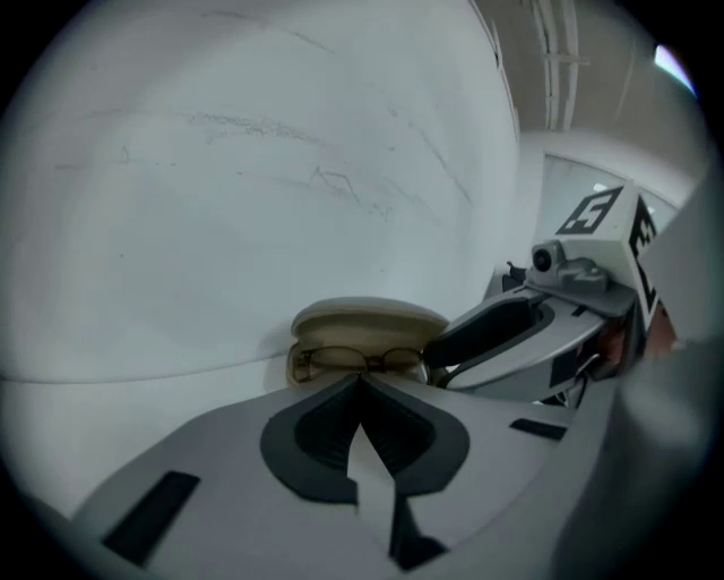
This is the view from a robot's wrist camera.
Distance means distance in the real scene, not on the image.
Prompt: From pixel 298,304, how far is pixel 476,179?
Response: 54.9 centimeters.

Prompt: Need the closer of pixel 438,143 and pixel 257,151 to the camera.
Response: Pixel 257,151.

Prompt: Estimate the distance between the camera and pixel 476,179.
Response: 38.0 centimeters.

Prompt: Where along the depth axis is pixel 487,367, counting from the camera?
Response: 7.2 centimeters.

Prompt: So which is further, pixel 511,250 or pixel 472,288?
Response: Pixel 511,250.

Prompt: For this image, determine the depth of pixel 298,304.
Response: 16.7 centimeters.

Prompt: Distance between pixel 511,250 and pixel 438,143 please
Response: 169.0 centimeters.

